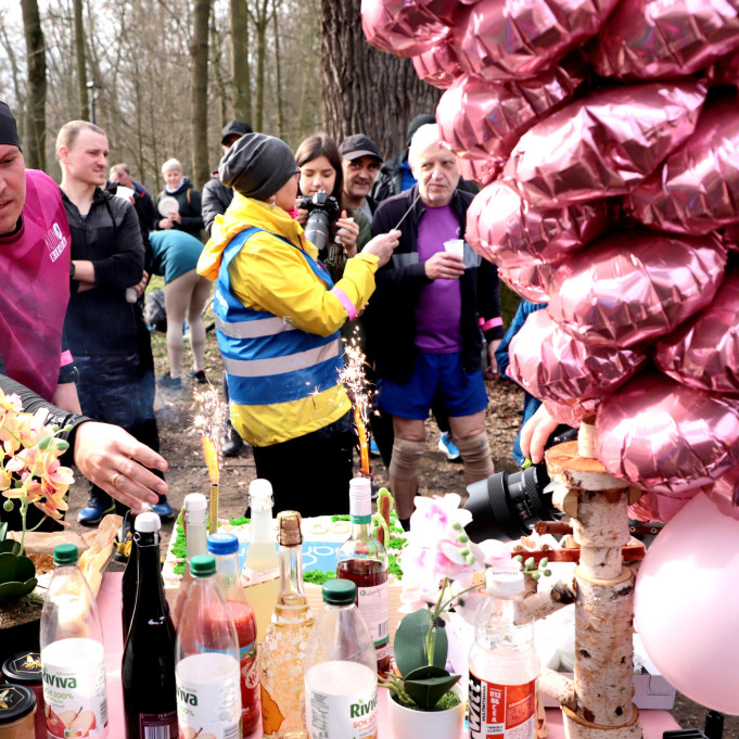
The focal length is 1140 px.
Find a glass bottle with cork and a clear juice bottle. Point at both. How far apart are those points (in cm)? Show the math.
Glass bottle with cork: pixel (369, 572), depth ≈ 154.5 cm
Clear juice bottle: pixel (240, 620), depth ≈ 145.1 cm
Gap in the image plane ≈ 18.1 cm
Depth gap = 154.5 − 145.1 = 9.4 cm
Distance = √(gap in the image plane² + depth gap²) = √(18.1² + 9.4²) = 20.4 cm
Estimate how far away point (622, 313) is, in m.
1.257
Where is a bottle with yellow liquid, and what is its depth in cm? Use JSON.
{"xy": [260, 558], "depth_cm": 180.2}
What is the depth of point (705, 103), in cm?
125.9
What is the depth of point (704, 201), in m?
1.214
